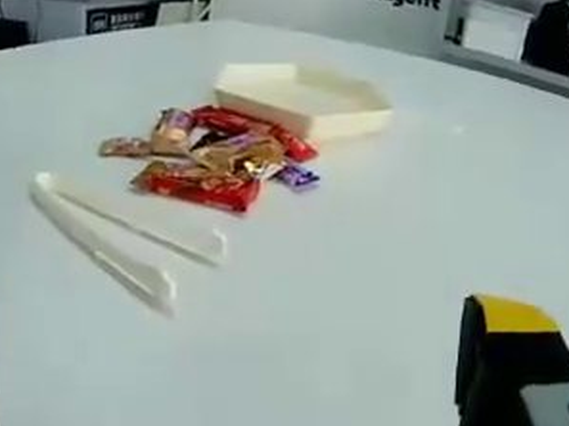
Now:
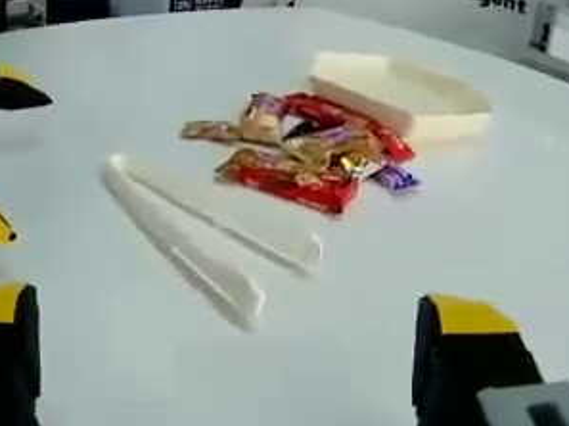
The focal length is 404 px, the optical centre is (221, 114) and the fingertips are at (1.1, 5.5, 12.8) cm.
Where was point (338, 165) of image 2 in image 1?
[241, 169]
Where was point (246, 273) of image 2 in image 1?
[162, 269]
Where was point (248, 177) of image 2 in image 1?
[159, 186]
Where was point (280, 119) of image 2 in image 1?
[188, 132]
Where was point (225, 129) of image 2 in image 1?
[137, 145]
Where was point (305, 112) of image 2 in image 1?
[212, 123]
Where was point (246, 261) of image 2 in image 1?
[163, 258]
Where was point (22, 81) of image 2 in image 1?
out of view
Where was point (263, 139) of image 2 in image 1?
[172, 151]
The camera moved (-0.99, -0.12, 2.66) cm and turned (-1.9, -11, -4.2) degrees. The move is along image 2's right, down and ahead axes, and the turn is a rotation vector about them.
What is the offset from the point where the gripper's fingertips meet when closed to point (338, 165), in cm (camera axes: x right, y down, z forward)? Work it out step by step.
Same point in image 1: (241, 169)
Lens distortion: too large to triangulate
Depth by eye ≈ 26.6 cm
Right of the camera ≈ 8.0 cm
Down from the camera ≈ 3.5 cm
Offset = (right, down, depth) − fingertips = (8.0, 3.5, 26.6) − (1.1, 5.5, 12.8) = (6.9, -2.0, 13.8) cm
Would closing now pinch that exact spot? no
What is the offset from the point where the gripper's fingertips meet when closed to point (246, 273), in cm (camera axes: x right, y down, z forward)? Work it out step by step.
Same point in image 1: (162, 269)
Lens distortion: small
Without the rotation = (162, 269) rotated by (1.9, 11, 4.2) degrees = (230, 250)
Shift in y = 250 − 273 = -23 px
Pixels from centre = 250 − 114 = 136 px
Depth = (focal length × move down − pixels from centre × move ahead) / shift = (404 × (-0.12) − 136 × 2.66) / (-23) = (-48.48 − 361.76) / (-23) = -410.24 / (-23) = 17.8 cm
Right of the camera ≈ 1.2 cm
Down from the camera ≈ 7.4 cm
Offset = (right, down, depth) − fingertips = (1.2, 7.4, 17.8) − (1.1, 5.5, 12.8) = (0.1, 1.9, 5.0) cm
Would closing now pinch that exact spot? no
